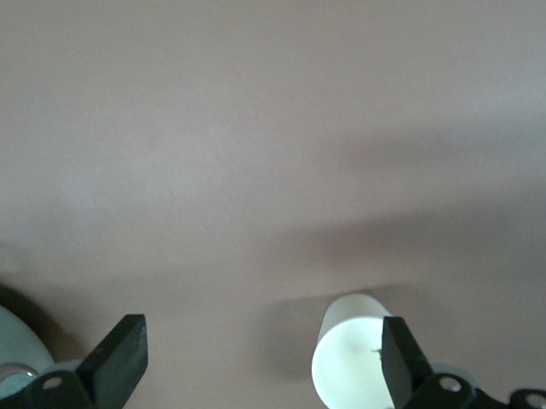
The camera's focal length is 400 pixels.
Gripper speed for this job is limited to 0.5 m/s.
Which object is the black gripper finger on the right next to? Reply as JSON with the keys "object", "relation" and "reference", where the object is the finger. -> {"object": "right black gripper finger", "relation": "next to", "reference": "white round cup-like object"}
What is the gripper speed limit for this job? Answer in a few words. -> 0.5 m/s
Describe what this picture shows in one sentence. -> A wrist camera looks at a plain greyish surface with soft shadows, with two black gripper fingers and pale rounded objects near the bottom edge.
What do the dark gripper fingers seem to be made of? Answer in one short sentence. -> They seem to be made of black plastic.
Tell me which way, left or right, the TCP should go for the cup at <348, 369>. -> Right
